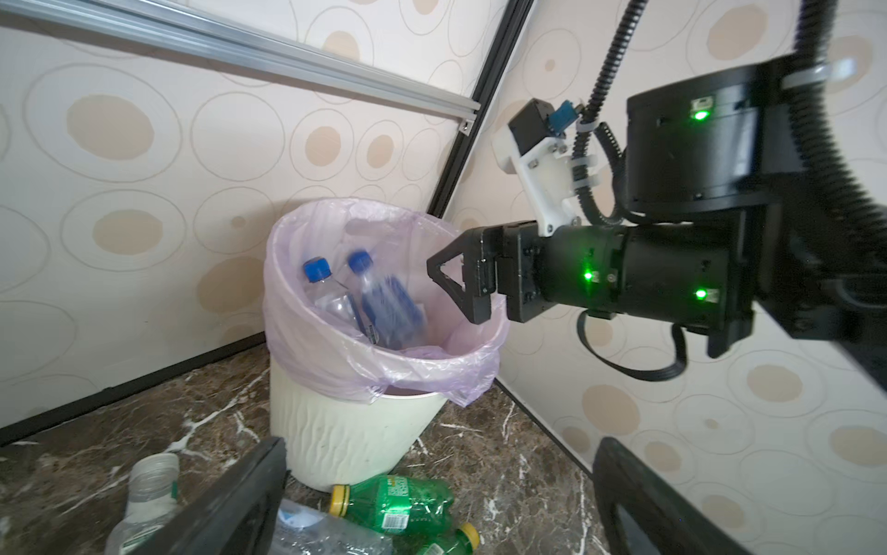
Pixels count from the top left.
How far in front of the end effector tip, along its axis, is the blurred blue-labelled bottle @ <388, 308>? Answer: 30.2 centimetres
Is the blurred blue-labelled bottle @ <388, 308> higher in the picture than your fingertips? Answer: yes
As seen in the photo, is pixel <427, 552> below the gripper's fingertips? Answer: yes
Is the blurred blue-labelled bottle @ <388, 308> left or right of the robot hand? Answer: left
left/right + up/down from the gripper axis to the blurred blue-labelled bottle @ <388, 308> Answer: 6.6 centimetres left, then 13.8 centimetres down
